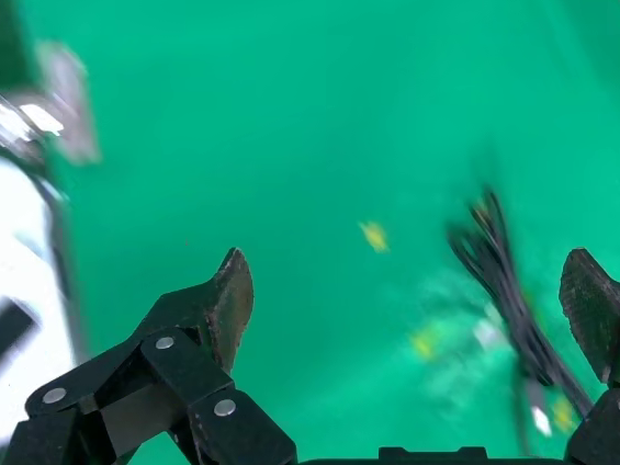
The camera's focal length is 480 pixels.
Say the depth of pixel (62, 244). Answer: The camera is 28.0 cm from pixel (62, 244).
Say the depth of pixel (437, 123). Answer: The camera is 29.2 cm from pixel (437, 123).
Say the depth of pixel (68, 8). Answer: The camera is 31.4 cm from pixel (68, 8).
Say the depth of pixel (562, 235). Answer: The camera is 27.3 cm from pixel (562, 235).
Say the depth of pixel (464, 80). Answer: The camera is 29.8 cm from pixel (464, 80).
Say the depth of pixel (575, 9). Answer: The camera is 31.0 cm from pixel (575, 9).
